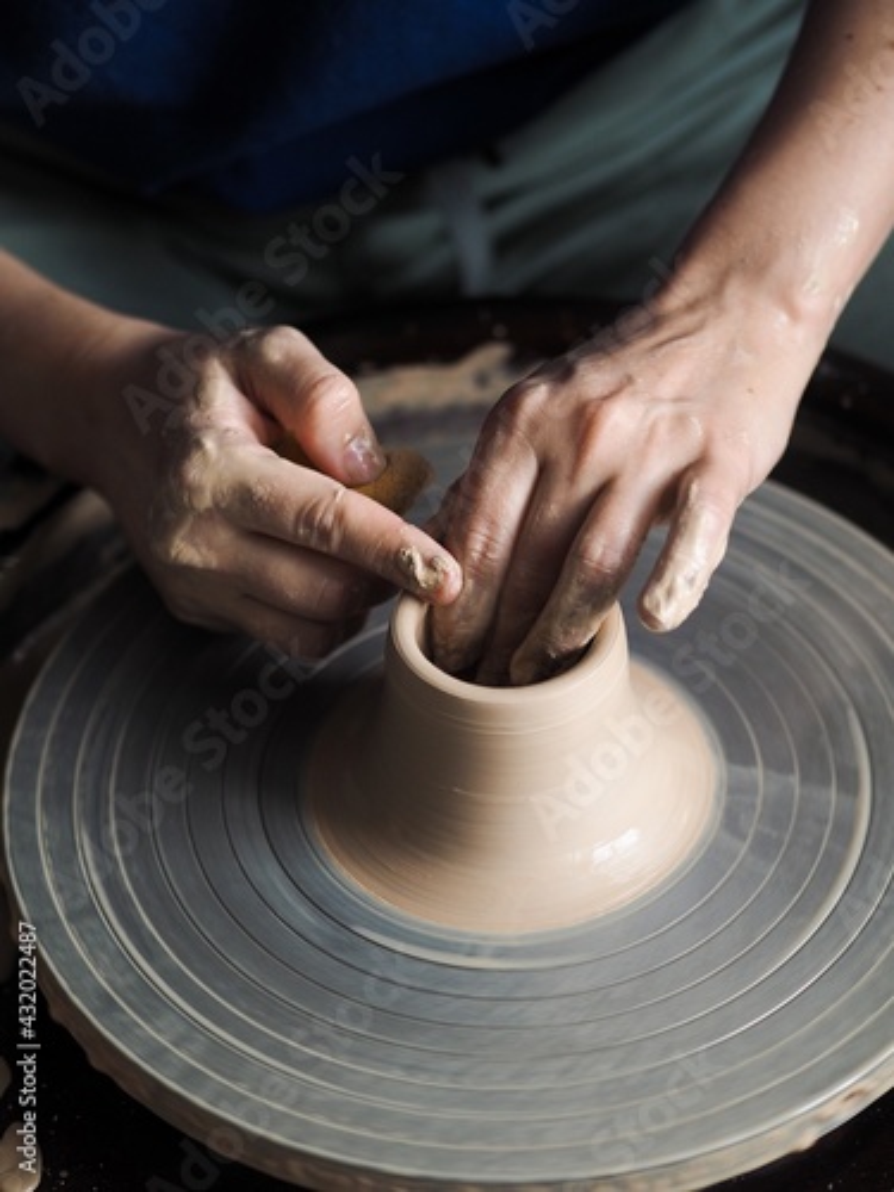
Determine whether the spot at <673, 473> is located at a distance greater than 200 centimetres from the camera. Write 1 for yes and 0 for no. 0
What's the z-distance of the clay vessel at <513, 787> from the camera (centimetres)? Depth: 90.9 centimetres.
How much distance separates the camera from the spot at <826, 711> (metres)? Around 0.983 metres.
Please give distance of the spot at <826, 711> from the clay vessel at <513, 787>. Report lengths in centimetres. Approximately 14.4 centimetres.
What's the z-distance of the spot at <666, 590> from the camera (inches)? It's about 34.3 inches away.
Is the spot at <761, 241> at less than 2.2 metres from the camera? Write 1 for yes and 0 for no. 1
